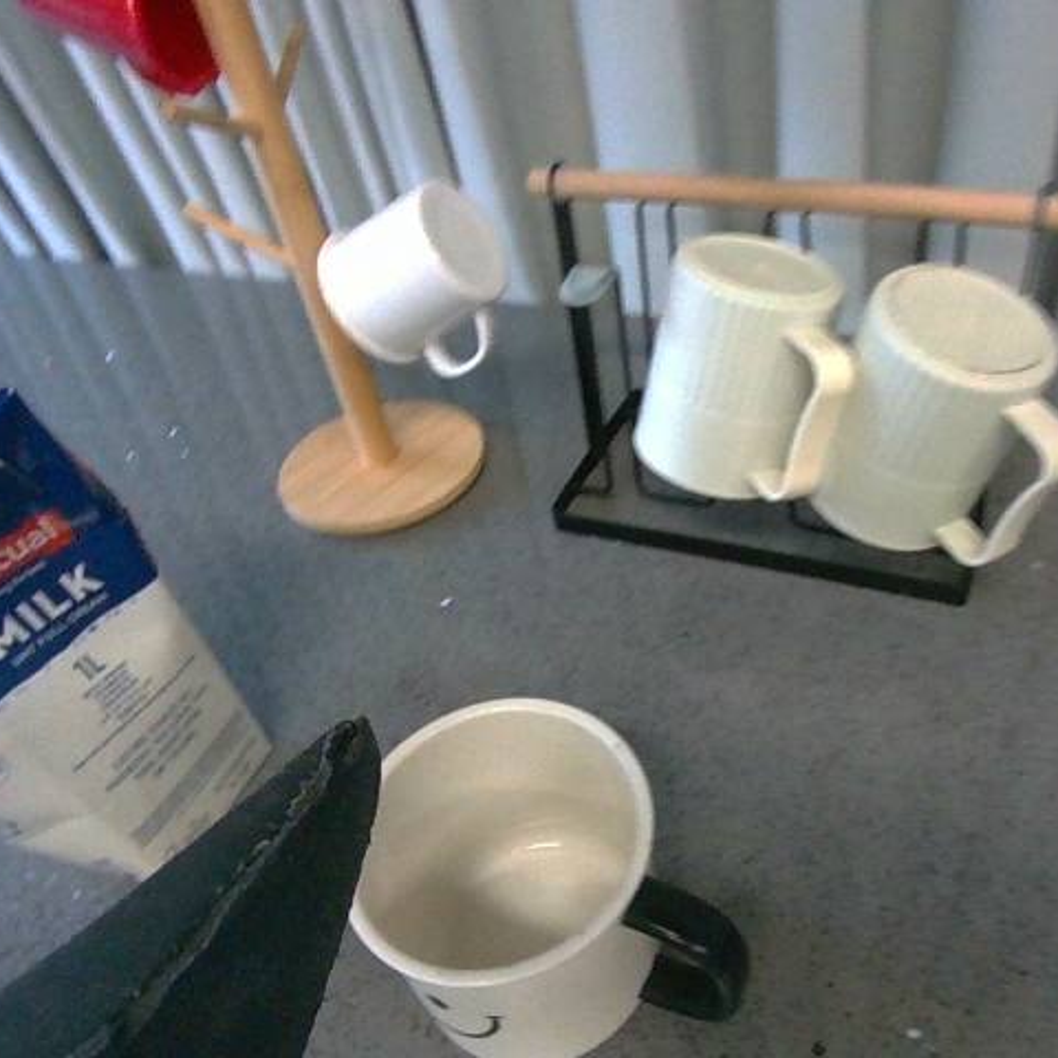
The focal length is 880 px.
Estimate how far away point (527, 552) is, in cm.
49.1
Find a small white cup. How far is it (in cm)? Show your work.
Pixel: (750, 380)
Edge pixels: (721, 497), (781, 244)
Span in pixels = √((781 - 721)² + (497 - 244)²) = 260 px
Real span ≈ 11.8 cm
Depth = focal length × real span / span in pixels = 880 × 11.8 / 260 = 39.9 cm
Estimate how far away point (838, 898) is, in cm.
32.6
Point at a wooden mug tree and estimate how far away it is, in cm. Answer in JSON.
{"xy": [386, 463], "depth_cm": 54.9}
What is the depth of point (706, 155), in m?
0.599
